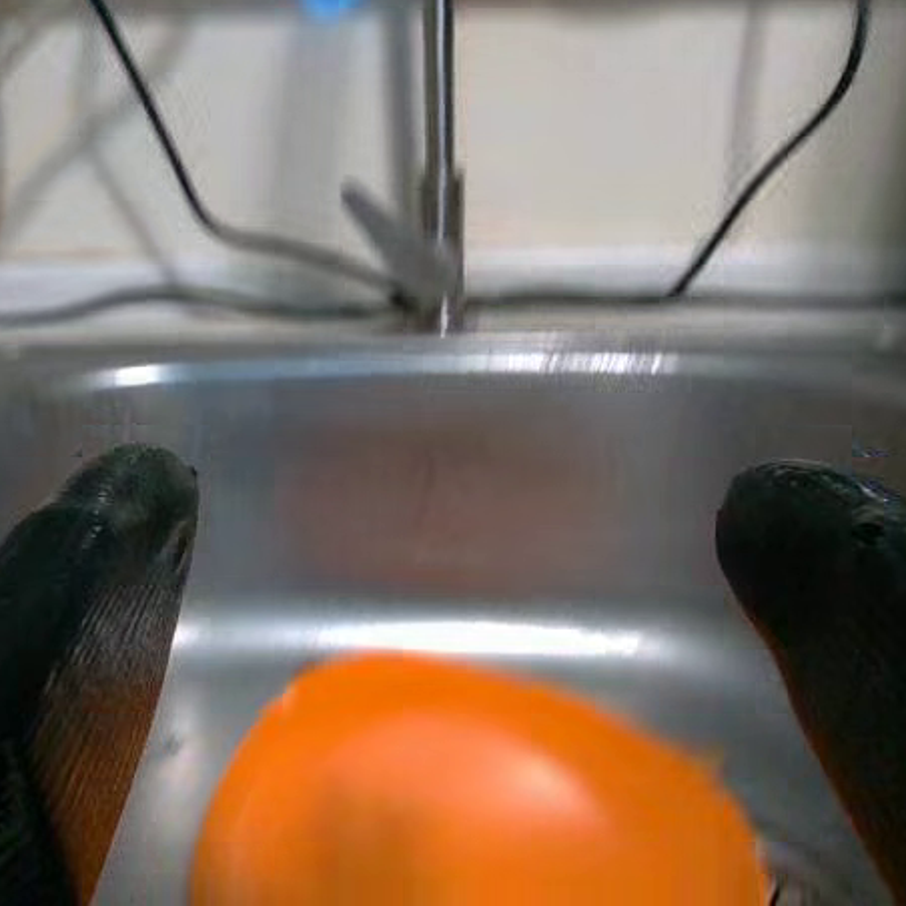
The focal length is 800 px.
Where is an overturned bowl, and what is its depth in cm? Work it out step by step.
Pixel: (464, 786)
Endpoints: (221, 779), (718, 779)
Span in the image = 718 - 221 = 497 px
Actual span: about 22.7 cm
Distance from the camera = focal length * actual span / span in the image = 800 * 22.7 / 497 = 36.5 cm
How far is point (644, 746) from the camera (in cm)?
38.0
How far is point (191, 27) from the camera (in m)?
0.463
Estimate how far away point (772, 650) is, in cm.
9.2
